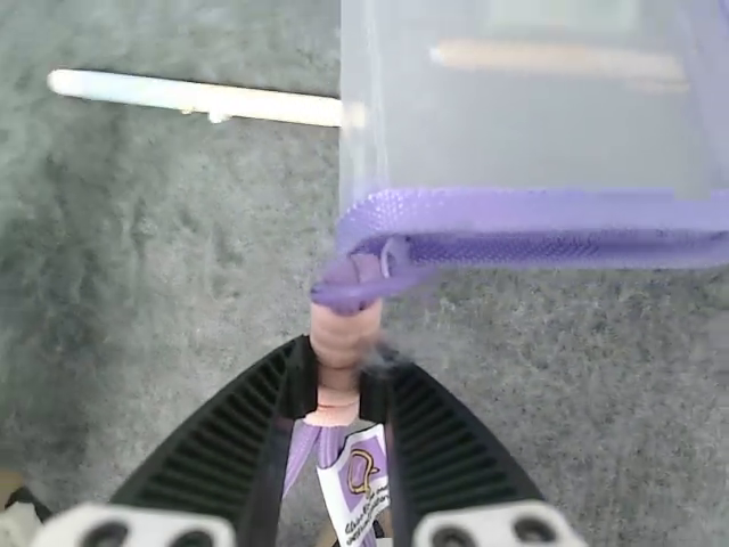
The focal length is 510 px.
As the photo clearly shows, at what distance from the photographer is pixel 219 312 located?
249mm

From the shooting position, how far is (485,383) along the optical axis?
0.806 feet

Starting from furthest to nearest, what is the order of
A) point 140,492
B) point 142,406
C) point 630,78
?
point 142,406, point 630,78, point 140,492

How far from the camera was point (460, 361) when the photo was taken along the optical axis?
0.805ft

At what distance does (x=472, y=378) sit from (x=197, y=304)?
13.7cm

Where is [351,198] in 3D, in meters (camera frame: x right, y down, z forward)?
(-0.011, -0.035, 0.239)

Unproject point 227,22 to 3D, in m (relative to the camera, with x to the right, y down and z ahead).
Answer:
(-0.068, -0.115, 0.235)

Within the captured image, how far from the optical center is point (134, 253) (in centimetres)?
24.8

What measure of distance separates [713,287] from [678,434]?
7.1cm

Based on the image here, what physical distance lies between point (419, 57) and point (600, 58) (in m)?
0.080

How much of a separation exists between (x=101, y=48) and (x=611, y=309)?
26.6 centimetres

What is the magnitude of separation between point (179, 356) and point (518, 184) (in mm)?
179

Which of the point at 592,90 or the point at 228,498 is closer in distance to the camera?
the point at 228,498

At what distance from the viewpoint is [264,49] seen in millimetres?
236

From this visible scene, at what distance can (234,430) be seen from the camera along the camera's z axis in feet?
0.314

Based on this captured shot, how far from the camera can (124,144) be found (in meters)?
0.243

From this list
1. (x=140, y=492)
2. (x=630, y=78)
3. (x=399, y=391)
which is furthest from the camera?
(x=630, y=78)

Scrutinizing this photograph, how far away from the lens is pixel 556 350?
242 millimetres

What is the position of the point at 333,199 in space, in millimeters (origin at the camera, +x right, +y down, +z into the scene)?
(-20, -35, 241)

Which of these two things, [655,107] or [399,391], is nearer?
[399,391]

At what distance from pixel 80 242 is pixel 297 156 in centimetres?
11.4

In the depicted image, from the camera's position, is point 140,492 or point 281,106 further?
point 281,106

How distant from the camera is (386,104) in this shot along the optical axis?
0.232m
